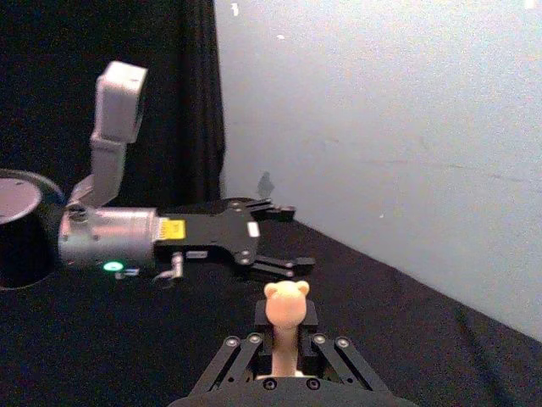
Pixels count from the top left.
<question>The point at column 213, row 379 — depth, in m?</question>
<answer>0.109 metres</answer>
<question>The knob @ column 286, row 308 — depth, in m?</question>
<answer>0.138 metres</answer>
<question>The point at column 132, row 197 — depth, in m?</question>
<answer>0.909 metres</answer>
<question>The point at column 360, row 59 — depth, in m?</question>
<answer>0.527 metres</answer>
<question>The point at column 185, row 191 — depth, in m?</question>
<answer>0.973 metres</answer>
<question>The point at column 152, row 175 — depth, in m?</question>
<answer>0.920 metres</answer>
